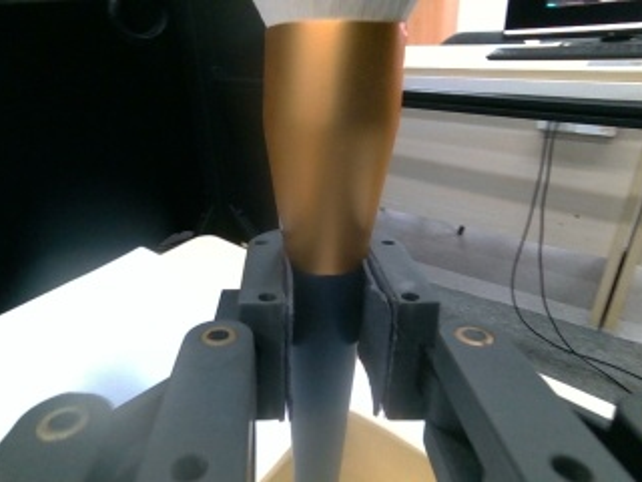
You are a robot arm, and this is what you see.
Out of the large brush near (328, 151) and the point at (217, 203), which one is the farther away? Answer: the point at (217, 203)
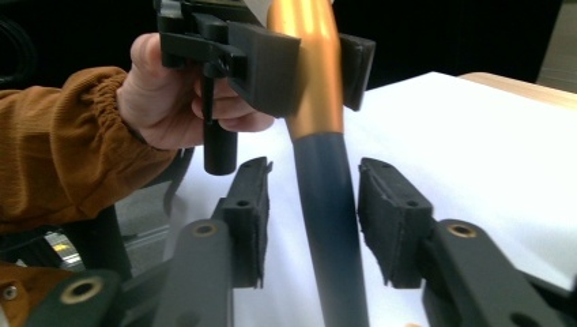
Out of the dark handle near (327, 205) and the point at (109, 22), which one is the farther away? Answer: the point at (109, 22)
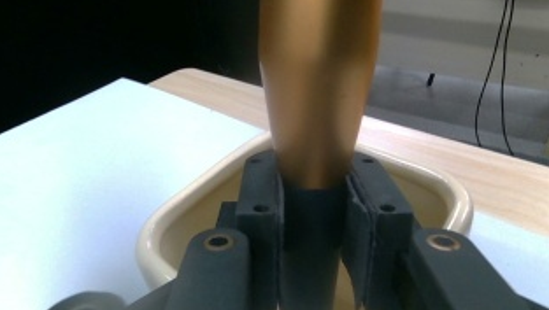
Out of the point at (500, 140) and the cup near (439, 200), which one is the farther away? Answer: the point at (500, 140)
